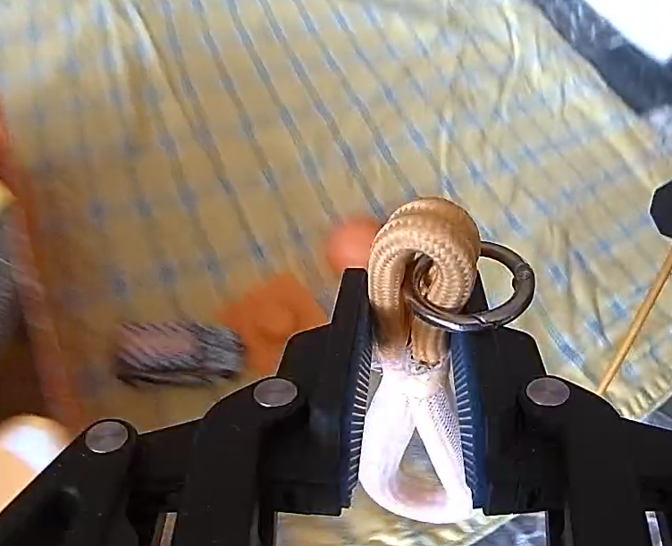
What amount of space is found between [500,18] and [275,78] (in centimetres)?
25.9

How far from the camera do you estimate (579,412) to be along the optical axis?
75 mm

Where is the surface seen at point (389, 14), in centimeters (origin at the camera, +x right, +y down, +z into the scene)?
(4.5, -23.3, 45.7)

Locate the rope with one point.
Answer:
(417,289)

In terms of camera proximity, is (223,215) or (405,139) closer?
(223,215)

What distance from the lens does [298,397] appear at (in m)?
0.084

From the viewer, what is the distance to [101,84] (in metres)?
0.351

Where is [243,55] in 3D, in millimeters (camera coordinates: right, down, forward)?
(-75, -164, 397)

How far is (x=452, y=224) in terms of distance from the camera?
9.6 centimetres

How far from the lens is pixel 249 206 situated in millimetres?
333

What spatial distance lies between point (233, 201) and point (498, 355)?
26.3 centimetres

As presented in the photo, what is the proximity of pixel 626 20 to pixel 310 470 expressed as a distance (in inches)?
25.16

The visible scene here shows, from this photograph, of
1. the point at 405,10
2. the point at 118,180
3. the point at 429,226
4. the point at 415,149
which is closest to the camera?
the point at 429,226

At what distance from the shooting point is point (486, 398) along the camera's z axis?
0.082m

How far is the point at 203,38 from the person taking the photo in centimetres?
39.4

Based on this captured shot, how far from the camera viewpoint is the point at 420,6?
0.474 meters

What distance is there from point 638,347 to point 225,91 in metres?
0.339

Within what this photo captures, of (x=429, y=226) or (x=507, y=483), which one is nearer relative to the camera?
(x=507, y=483)
